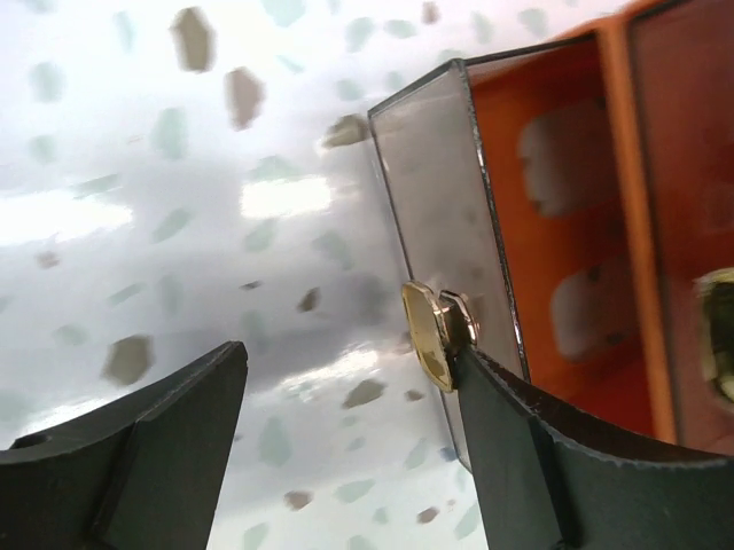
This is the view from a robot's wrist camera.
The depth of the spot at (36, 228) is 14 cm.
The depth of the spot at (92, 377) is 15 cm.
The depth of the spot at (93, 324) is 15 cm.
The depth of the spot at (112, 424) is 8 cm.
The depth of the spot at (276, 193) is 17 cm.
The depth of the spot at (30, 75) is 14 cm.
